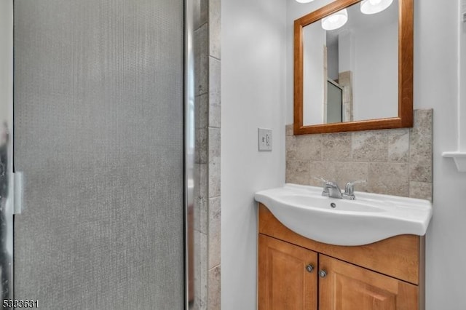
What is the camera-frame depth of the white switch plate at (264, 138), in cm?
127.3
